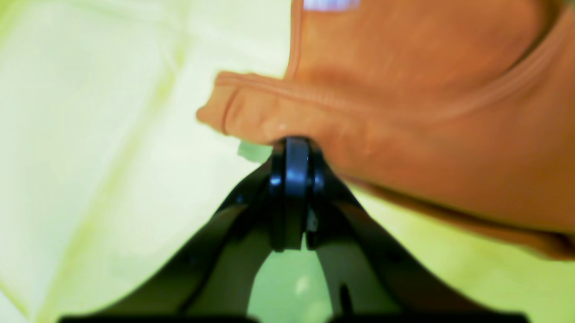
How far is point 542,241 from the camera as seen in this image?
0.14 metres

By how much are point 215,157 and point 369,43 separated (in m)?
0.12

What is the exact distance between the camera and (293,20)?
167 millimetres

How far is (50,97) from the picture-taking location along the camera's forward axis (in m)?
0.17

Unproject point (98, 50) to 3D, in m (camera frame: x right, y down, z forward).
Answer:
(-0.127, -0.075, 0.170)

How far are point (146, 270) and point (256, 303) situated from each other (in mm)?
65

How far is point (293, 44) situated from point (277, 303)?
15.8 cm

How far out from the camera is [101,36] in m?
0.17

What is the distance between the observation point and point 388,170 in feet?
0.46

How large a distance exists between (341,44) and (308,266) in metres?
0.14

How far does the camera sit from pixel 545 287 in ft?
0.43

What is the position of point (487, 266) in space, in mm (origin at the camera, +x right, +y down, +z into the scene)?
(111, 59, 135)

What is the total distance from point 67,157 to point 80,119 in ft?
0.08

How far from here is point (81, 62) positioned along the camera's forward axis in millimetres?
169

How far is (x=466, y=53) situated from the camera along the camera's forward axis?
0.16m

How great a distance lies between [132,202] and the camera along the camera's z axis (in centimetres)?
14.9

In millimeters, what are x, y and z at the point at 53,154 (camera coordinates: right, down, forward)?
(-147, -4, 158)

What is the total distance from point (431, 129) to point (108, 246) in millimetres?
199
